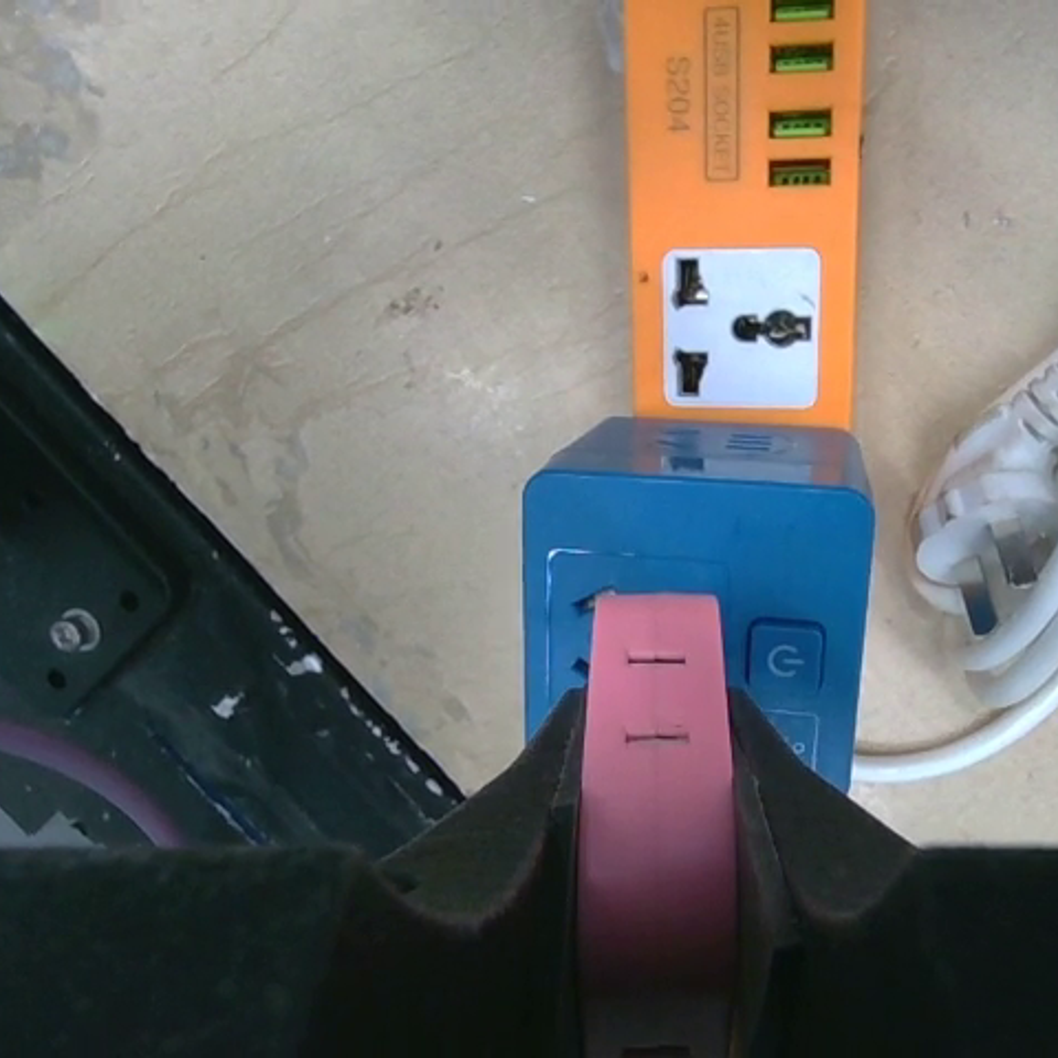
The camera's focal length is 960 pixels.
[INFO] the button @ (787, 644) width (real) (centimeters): 1.2
